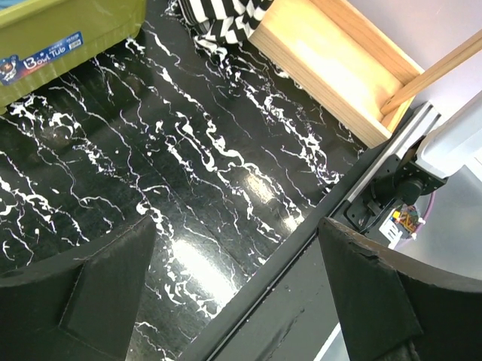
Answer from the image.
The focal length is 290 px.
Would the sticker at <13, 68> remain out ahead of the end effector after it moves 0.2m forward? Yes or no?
Yes
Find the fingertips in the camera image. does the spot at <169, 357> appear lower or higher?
Lower
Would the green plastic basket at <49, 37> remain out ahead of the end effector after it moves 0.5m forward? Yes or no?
No
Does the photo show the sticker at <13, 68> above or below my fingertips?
Above
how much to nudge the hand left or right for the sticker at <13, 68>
Left 0.288m
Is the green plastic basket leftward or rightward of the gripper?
Left
